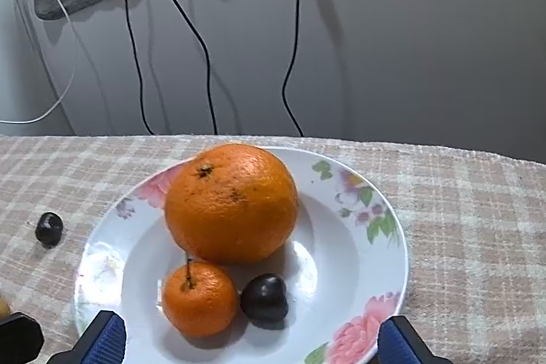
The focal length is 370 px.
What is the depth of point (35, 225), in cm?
27.7
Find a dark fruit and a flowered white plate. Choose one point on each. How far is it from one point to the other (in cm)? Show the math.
Dark fruit: pixel (264, 296), depth ≈ 17.5 cm
Flowered white plate: pixel (341, 264), depth ≈ 19.5 cm
Difference in the image plane ≈ 4.4 cm
Depth difference = 19.5 - 17.5 = 2.0 cm
Distance = sqrt(difference in the image plane^2 + depth difference^2) = sqrt(4.4^2 + 2.0^2) = 4.8 cm
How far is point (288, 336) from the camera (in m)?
0.18
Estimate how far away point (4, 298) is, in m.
0.23
